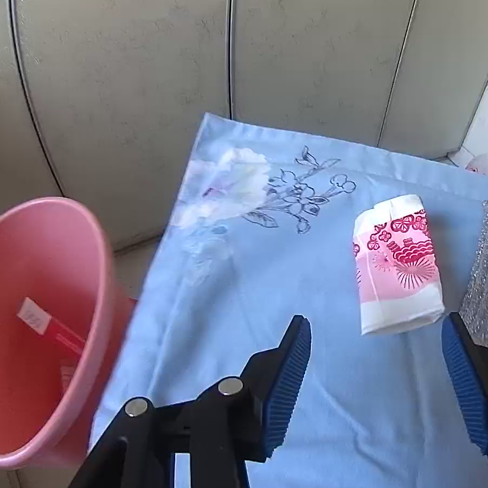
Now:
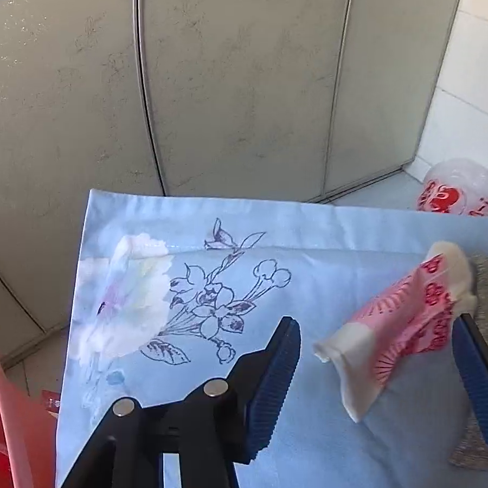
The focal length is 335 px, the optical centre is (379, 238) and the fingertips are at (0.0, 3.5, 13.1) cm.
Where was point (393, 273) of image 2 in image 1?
[426, 200]
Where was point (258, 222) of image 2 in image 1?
[335, 153]
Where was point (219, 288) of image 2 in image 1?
[304, 187]
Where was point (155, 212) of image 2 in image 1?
[257, 136]
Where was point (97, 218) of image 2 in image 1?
[209, 134]
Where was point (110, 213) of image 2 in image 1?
[220, 132]
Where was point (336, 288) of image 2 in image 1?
[385, 200]
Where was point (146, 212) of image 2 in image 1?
[249, 135]
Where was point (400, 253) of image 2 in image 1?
[432, 189]
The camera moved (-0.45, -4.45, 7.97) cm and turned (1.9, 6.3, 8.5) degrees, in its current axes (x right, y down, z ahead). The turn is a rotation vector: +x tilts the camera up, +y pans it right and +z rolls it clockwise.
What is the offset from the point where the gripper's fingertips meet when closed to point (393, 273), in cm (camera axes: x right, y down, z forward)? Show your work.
Same point in image 1: (426, 200)
Lens distortion: small
With the camera's turn undone = (426, 200) rotated by (-1.9, -6.3, -8.5) degrees = (384, 208)
Parallax in y = 208 - 273 = -65 px
Pixels from centre = 208 - 238 = -30 px
Depth = (focal length * move down - pixels from centre * move ahead) / parallax = (335 * (-4.45) - (-30) * 7.97) / (-65) = (-1490.75 - (-239.1)) / (-65) = -1251.65 / (-65) = 19.3 cm
Right of the camera = (x - centre x) * depth / focal length = (393 - 379) * 19.3 / 335 = 0.8 cm
Down from the camera = (y - centre y) * depth / focal length = (273 - 238) * 19.3 / 335 = 2.0 cm
From the fingertips = (right, down, depth) - fingertips = (0.8, 2.0, 19.3) - (0.0, 3.5, 13.1) = (0.8, -1.5, 6.2) cm
Between the fingers? no
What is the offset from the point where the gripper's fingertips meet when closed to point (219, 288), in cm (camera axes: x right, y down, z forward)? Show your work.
Same point in image 1: (304, 187)
Lens distortion: too large to triangulate
Estimated depth ≈ 15.5 cm
Right of the camera ≈ -8.1 cm
Down from the camera ≈ 2.6 cm
From the fingertips = (right, down, depth) - fingertips = (-8.1, 2.6, 15.5) - (0.0, 3.5, 13.1) = (-8.1, -0.9, 2.4) cm
Between the fingers? no
